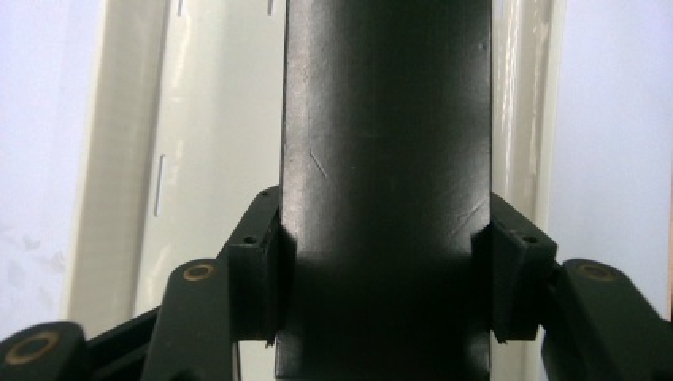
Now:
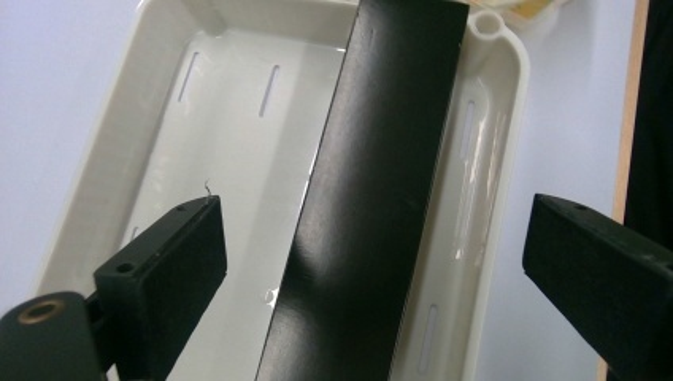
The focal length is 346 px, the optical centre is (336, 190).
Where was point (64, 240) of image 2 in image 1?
[92, 167]
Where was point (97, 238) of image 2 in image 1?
[124, 167]
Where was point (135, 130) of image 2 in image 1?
[140, 50]
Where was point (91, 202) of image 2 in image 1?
[110, 127]
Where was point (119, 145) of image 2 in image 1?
[127, 66]
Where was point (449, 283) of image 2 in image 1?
[497, 157]
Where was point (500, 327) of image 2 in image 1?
[556, 196]
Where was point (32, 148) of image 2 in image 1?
[39, 92]
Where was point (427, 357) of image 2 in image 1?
hidden
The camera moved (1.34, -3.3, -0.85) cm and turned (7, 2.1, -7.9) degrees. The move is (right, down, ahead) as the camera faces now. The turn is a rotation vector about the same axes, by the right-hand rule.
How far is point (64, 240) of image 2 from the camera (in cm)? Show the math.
Same point in image 1: (92, 167)
Lens distortion: small
Without the rotation = (92, 167) rotated by (-7, -2.1, 7.9) degrees = (77, 174)
Shift in y = 174 - 240 = -66 px
Pixels from centre = 174 - 190 = -16 px
Depth = (focal length * move down - pixels from centre * move ahead) / shift = (346 * (-3.3) - (-16) * (-0.85)) / (-66) = (-1141.8 - 13.6) / (-66) = -1155.4 / (-66) = 17.5 cm
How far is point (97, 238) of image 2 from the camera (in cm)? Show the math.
Same point in image 1: (124, 167)
Lens distortion: small
Without the rotation = (124, 167) rotated by (-7, -2.1, 7.9) degrees = (110, 179)
Shift in y = 179 - 238 = -59 px
Pixels from centre = 179 - 190 = -11 px
Depth = (focal length * move down - pixels from centre * move ahead) / shift = (346 * (-3.3) - (-11) * (-0.85)) / (-59) = (-1141.8 - 9.35) / (-59) = -1151.15 / (-59) = 19.5 cm
